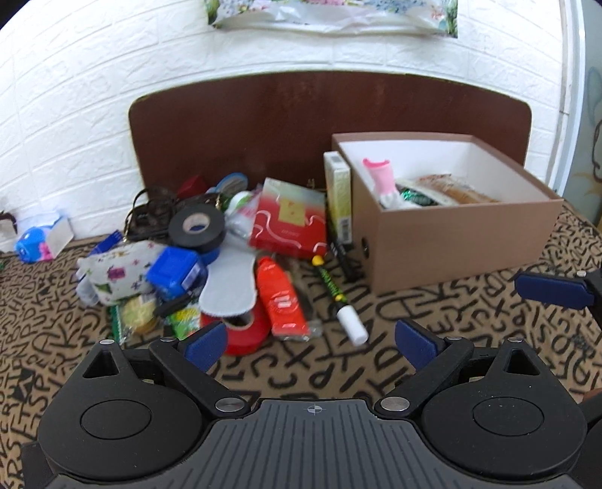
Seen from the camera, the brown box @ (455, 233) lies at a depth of 28 cm.
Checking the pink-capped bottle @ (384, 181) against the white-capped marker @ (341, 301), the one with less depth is the white-capped marker.
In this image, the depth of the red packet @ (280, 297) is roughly 29 cm.
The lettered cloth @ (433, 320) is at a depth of 29 cm.
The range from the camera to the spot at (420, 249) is 29 cm.
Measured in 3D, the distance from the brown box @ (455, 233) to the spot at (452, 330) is 11 cm.
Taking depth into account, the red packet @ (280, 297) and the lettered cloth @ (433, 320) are 17 cm apart.
